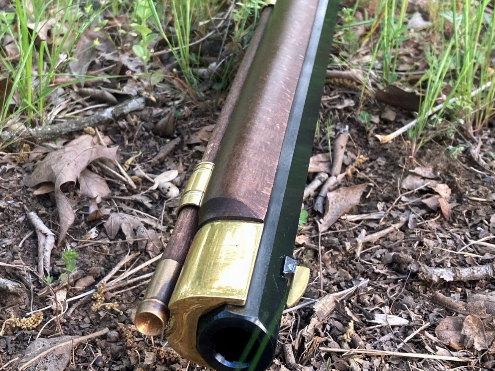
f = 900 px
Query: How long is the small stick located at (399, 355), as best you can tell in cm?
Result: 6.0cm.
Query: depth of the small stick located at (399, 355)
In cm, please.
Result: 35.5cm.
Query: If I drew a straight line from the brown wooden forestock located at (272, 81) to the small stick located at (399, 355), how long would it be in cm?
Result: 12.1cm.
